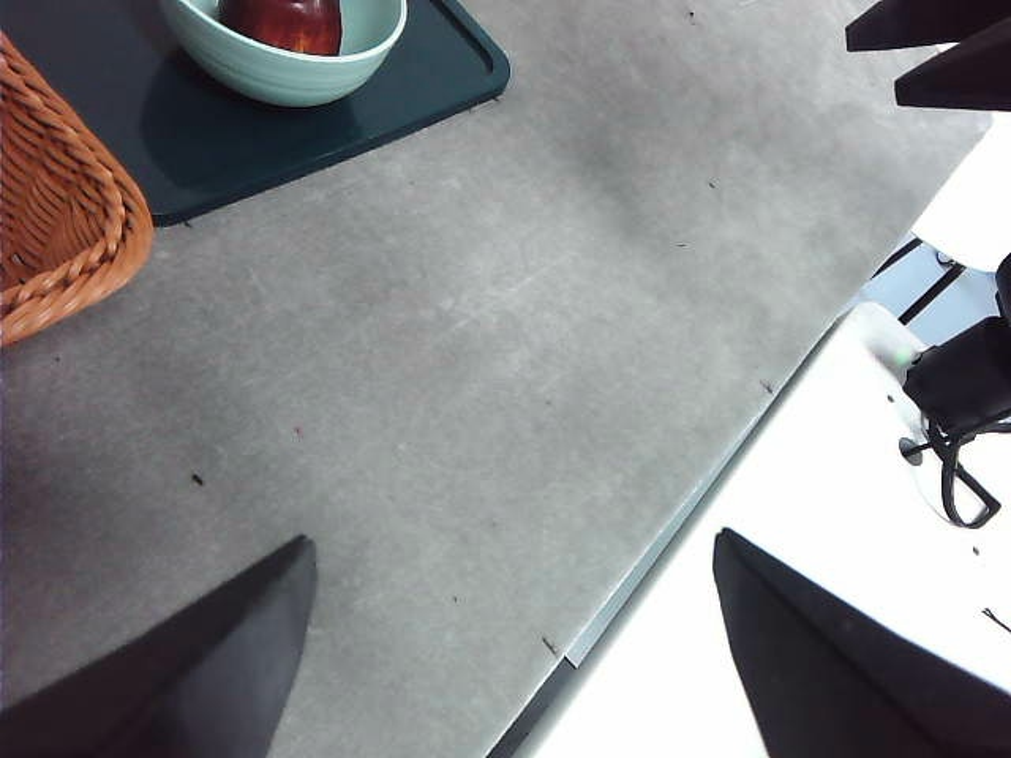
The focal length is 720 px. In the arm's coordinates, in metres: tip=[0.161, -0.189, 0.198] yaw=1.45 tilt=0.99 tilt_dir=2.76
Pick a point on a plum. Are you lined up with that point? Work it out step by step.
Plum: pixel (286, 24)
Where the gripper would land if it went straight down: (344, 715)
Offset right in the picture ≈ -0.075 m
Offset up in the picture ≈ 0.280 m
Picture right, in the arm's axes = (cos(yaw), sin(yaw)) = (cos(1.45), sin(1.45)) = (0.121, 0.993)
Picture up, in the arm's axes = (-sin(yaw), cos(yaw)) = (-0.993, 0.121)
Move = offset right × picture right + offset up × picture up = -0.075 × (0.121, 0.993) + 0.280 × (-0.993, 0.121) = (-0.287, -0.041) m
Target = tip + move = (0.161, -0.189) + (-0.287, -0.041) = (-0.126, -0.230) m
Distance to move = √((-0.287)² + (-0.041)²) = 0.290 m
Lined up (within 0.02 m)? 0.290 ≥ 0.02, so no
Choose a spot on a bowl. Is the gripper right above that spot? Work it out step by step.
Bowl: pixel (270, 71)
Where the gripper would land if it went straight down: (344, 715)
Offset right in the picture ≈ -0.077 m
Offset up in the picture ≈ 0.253 m
Picture right, in the arm's axes = (cos(yaw), sin(yaw)) = (cos(1.45), sin(1.45)) = (0.121, 0.993)
Picture up, in the arm's axes = (-sin(yaw), cos(yaw)) = (-0.993, 0.121)
Move = offset right × picture right + offset up × picture up = -0.077 × (0.121, 0.993) + 0.253 × (-0.993, 0.121) = (-0.261, -0.046) m
Target = tip + move = (0.161, -0.189) + (-0.261, -0.046) = (-0.100, -0.235) m
Distance to move = √((-0.261)² + (-0.046)²) = 0.265 m
Lined up (within 0.02 m)? 0.265 ≥ 0.02, so no
